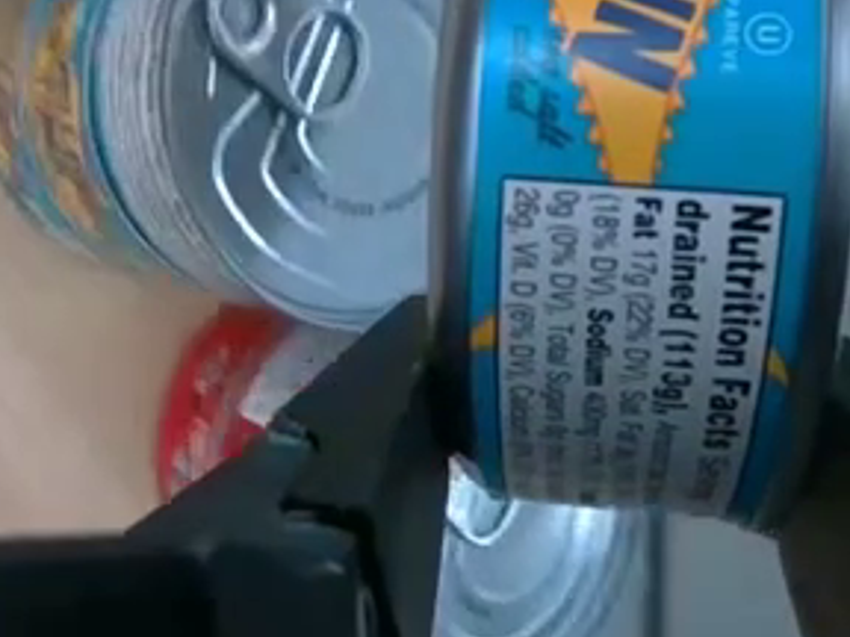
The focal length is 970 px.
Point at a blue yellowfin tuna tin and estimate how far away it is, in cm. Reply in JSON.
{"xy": [644, 128], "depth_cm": 7.7}
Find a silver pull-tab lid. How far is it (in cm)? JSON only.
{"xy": [267, 54], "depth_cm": 15.7}
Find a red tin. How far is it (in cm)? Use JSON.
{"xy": [225, 393], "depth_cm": 22.8}
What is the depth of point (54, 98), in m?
0.183
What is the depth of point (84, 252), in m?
0.224
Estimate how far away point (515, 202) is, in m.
0.079
